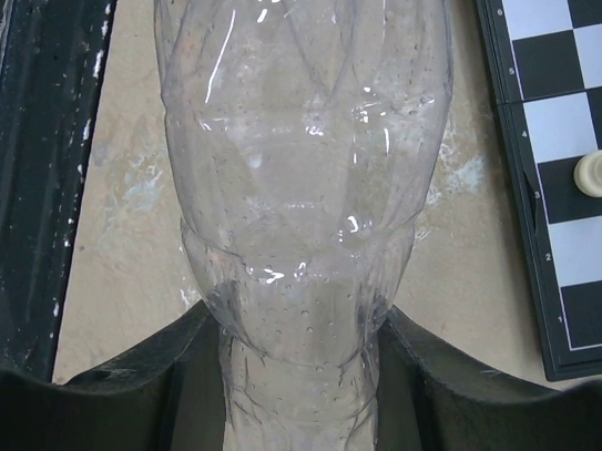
Prompt: Point [383, 418] is how far from point [64, 234]? (in inches) Roughly is fine.
Response: Roughly 10in in a straight line.

Prompt: For this photo, is point [57, 325] or point [51, 418] closer to the camera?
Response: point [51, 418]

Prompt: how far away is point [83, 276] from the camera in this shot
(in inches) Roughly is fine.
Response: It's about 11in away.

Prompt: For this image, determine the depth of point [383, 418]. (in inches) Roughly is fine.
Response: Somewhere near 4in.

Prompt: What is the distance between the camera and point [28, 191]? (in inches) Roughly is fine.
Response: 11in or so.

Prompt: What's the distance from my viewpoint to point [64, 234]? (in inches) Roughly is fine.
Response: Around 11in.

Prompt: Give me the range from the camera to point [461, 54]. (in inches) Roughly is fine.
Response: About 11in.

Prompt: Measure how far point [57, 325] and point [28, 191] are from each other. (in inches) Roughly is fine.
Response: approx 3in

